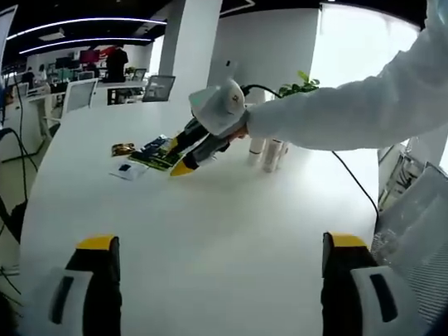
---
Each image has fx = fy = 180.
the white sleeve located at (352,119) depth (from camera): 0.170 m
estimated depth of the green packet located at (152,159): 0.377 m
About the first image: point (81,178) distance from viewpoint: 0.265 m
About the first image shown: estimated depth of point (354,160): 0.638 m
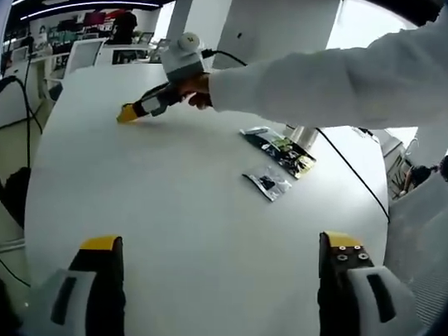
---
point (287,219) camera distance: 0.215 m
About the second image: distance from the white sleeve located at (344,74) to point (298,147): 0.240 m
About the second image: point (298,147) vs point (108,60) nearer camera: point (298,147)
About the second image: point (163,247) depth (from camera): 0.146 m
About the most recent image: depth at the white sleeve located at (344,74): 0.153 m
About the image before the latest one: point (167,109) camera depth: 0.839 m
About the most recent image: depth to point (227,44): 2.998 m
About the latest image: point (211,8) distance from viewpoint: 1.916 m
